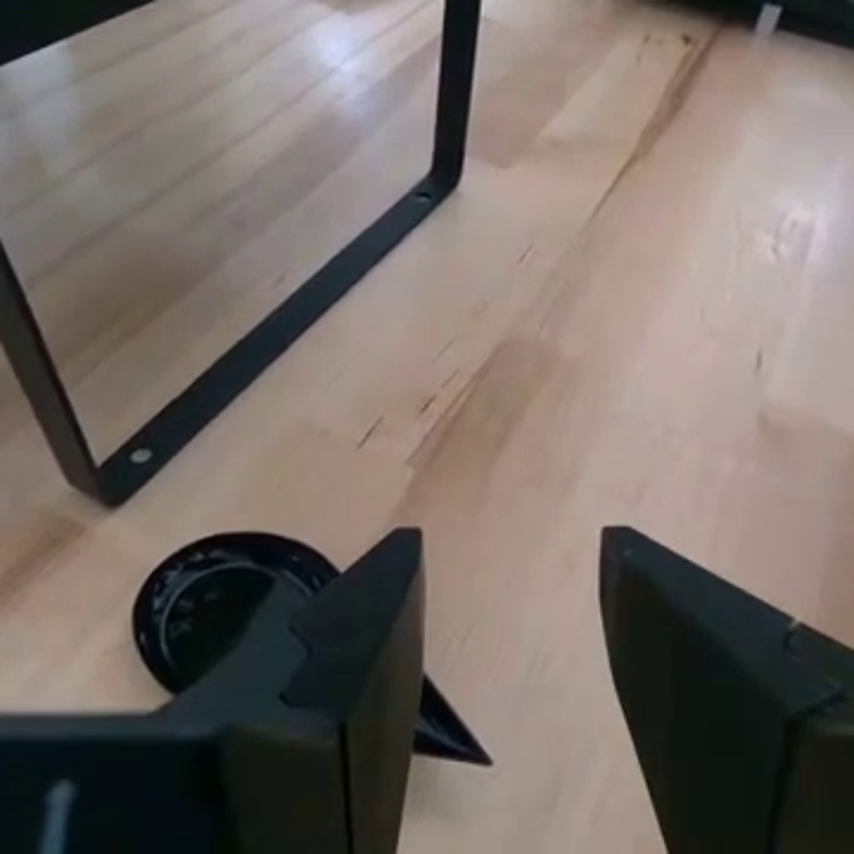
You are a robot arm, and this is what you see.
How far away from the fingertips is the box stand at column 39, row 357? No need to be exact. 13 cm
